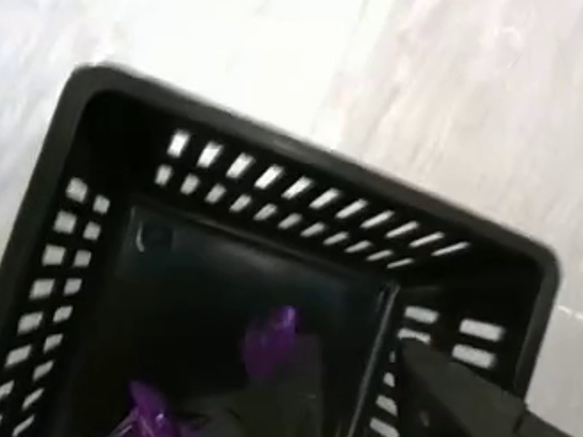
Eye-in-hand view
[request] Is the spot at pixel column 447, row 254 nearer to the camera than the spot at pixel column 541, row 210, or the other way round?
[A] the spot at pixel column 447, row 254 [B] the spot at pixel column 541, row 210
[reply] [A] the spot at pixel column 447, row 254
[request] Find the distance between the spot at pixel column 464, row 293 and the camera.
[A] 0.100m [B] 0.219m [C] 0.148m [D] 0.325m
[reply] [C] 0.148m
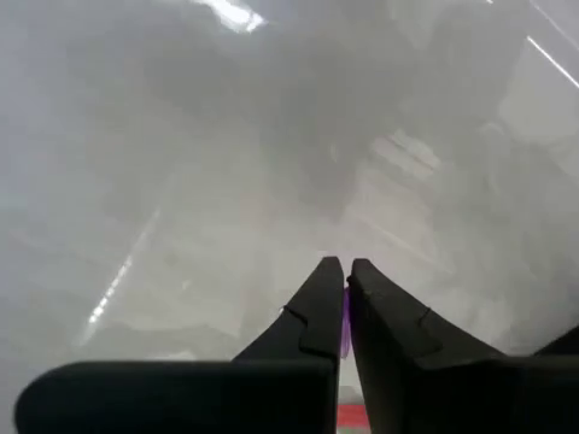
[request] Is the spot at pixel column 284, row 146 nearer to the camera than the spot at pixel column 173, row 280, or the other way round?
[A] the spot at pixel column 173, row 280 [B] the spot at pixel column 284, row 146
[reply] [B] the spot at pixel column 284, row 146
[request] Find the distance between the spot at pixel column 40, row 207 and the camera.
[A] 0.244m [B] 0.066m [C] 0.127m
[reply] [C] 0.127m
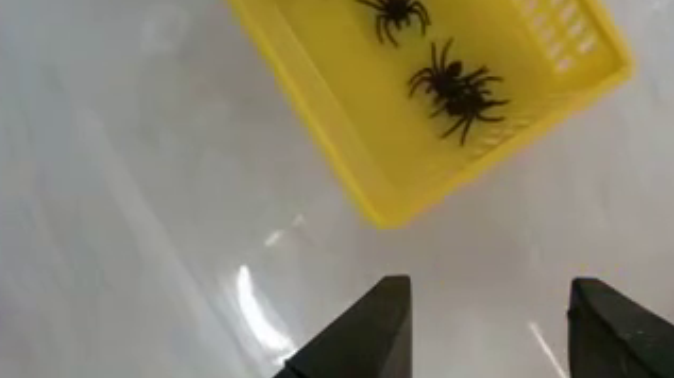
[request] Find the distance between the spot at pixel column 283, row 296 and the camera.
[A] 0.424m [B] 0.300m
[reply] [B] 0.300m
